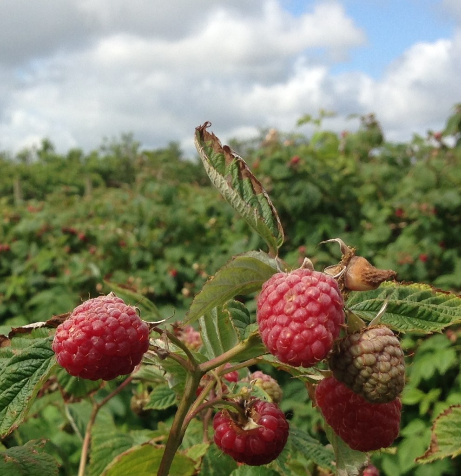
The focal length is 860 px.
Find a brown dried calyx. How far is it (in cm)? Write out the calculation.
Position in the image: (357, 271)
Edge pixels: (322, 241), (393, 279)
Apparent size = √((393 - 322)² + (279 - 241)²) = 81 px
True size ≈ 1.8 cm
Depth = focal length × true size / apparent size = 860 × 1.8 / 81 = 19.1 cm
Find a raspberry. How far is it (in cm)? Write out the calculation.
Position in the image: (101, 339)
Edge pixels: (56, 354), (146, 324)
Apparent size = √((146 - 56)² + (354 - 324)²) = 95 px
True size ≈ 2.2 cm
Depth = focal length × true size / apparent size = 860 × 2.2 / 95 = 19.9 cm
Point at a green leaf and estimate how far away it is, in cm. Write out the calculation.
Position in the image: (240, 187)
Edge pixels: (196, 128), (280, 245)
Apparent size = √((280 - 196)² + (245 - 128)²) = 144 px
True size ≈ 3.4 cm
Depth = focal length × true size / apparent size = 860 × 3.4 / 144 = 20.3 cm
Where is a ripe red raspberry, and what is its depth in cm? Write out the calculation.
Position in the image: (300, 315)
Edge pixels: (296, 366), (304, 269)
Apparent size = √((304 - 296)² + (366 - 269)²) = 97 px
True size ≈ 2.2 cm
Depth = focal length × true size / apparent size = 860 × 2.2 / 97 = 19.5 cm
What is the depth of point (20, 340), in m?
0.215
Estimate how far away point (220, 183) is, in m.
0.204
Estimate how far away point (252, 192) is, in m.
0.206
